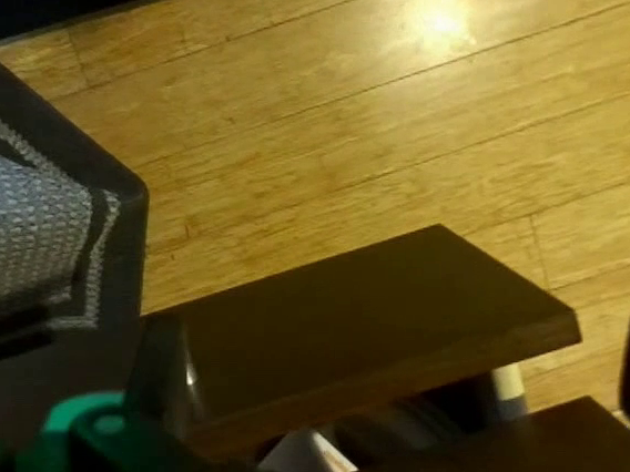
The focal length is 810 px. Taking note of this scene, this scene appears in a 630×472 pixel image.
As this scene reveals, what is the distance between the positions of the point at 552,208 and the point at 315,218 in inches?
15.42

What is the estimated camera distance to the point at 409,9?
1.26 meters

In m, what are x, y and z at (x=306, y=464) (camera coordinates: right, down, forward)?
(-0.005, 0.134, 0.472)

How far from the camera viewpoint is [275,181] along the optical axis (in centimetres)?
129.4

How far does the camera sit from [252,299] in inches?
19.80

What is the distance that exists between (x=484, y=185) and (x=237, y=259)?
416mm

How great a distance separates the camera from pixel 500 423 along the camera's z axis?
1.211ft

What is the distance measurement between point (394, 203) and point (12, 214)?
59.3 centimetres

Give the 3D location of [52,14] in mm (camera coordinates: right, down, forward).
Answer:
(-363, -306, 1106)

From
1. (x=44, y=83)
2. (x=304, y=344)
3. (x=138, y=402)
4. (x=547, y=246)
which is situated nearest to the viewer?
(x=138, y=402)

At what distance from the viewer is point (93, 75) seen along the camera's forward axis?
3.993 feet

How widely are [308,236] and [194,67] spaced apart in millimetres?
324

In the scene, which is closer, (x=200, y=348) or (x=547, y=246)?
(x=200, y=348)

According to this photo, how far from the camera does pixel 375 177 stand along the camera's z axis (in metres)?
1.32

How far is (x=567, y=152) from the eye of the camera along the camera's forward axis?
1352 millimetres

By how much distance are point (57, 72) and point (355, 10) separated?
0.46m

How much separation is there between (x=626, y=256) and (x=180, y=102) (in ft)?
2.57

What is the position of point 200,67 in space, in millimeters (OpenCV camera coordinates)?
(-176, -258, 1236)

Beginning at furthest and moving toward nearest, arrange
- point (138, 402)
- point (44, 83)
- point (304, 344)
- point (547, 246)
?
point (547, 246) → point (44, 83) → point (304, 344) → point (138, 402)

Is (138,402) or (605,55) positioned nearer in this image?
(138,402)

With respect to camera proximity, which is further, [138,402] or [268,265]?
[268,265]

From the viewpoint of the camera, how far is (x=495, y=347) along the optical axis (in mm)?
343

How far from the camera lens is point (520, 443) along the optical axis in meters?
0.35
